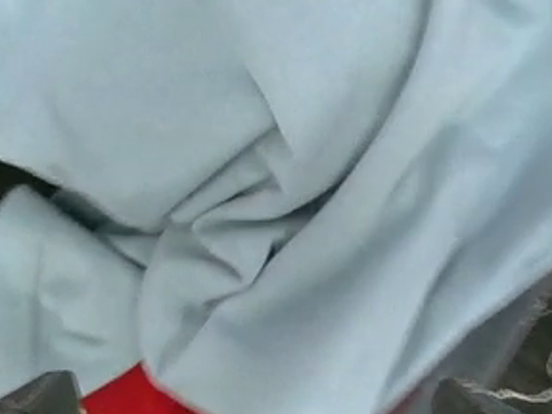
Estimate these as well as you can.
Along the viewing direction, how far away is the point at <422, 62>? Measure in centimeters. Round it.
24 centimetres.
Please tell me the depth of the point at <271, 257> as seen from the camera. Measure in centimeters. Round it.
25 centimetres.
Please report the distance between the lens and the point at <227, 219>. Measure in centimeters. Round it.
25 centimetres.
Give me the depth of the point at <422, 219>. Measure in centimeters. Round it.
25 centimetres.
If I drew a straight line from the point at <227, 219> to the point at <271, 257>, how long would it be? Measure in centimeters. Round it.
2 centimetres.
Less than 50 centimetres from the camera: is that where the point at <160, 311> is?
Yes.
